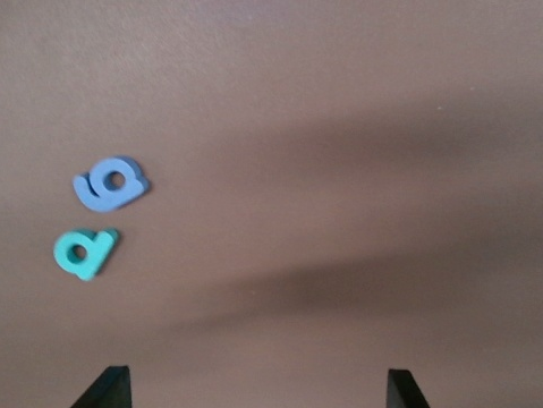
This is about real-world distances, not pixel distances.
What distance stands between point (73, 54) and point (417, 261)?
0.684 feet

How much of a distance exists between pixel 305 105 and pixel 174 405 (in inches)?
7.72

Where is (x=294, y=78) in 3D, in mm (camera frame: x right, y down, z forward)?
(11, -62, 220)

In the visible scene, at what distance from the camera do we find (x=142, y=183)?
22.8 centimetres

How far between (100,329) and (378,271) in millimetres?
164

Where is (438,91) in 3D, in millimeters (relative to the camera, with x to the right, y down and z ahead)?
(84, -57, 219)

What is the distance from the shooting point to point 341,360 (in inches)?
10.17

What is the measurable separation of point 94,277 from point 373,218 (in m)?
0.159

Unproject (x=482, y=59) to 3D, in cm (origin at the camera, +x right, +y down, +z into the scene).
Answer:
(10.5, -7.2, 21.4)

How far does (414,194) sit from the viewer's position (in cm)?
23.2

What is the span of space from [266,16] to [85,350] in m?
0.213

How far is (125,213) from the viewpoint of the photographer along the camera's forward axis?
0.786 feet

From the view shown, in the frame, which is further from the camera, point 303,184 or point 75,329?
point 75,329

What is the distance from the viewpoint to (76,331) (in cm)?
25.8

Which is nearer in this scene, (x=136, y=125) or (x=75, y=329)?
(x=136, y=125)

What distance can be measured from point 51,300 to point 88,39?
145mm

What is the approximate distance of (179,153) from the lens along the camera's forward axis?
23.1 cm

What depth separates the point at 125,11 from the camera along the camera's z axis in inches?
8.47

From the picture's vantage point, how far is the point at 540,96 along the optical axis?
218mm

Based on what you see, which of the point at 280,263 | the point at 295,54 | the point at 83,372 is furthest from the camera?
the point at 83,372

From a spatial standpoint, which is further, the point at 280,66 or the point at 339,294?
the point at 339,294

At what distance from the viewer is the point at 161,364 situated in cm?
26.2

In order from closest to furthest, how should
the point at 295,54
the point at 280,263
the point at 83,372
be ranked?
the point at 295,54
the point at 280,263
the point at 83,372
